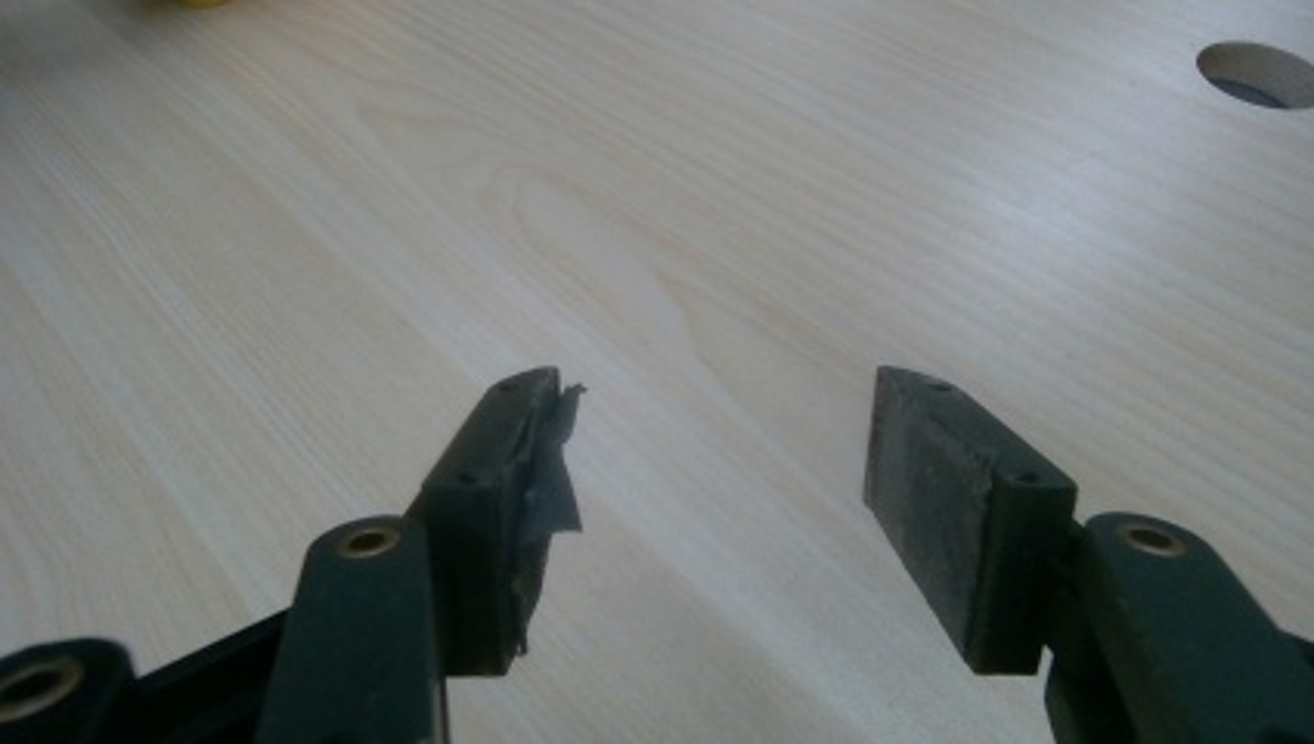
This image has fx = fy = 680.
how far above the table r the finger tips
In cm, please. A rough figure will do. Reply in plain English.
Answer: The fingertips are 8 centimetres off the table.
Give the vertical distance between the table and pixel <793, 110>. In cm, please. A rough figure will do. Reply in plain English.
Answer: Relative to the table, the height of pixel <793, 110> is 0 centimetres.
